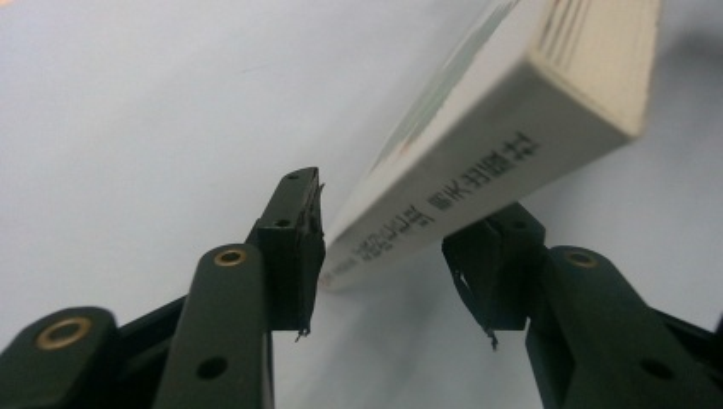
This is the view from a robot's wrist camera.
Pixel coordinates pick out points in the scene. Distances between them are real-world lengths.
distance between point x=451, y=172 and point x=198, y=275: 53 mm.
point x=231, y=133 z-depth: 200 mm.
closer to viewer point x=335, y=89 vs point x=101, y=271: Point x=101, y=271.
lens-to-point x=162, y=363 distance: 66 mm.
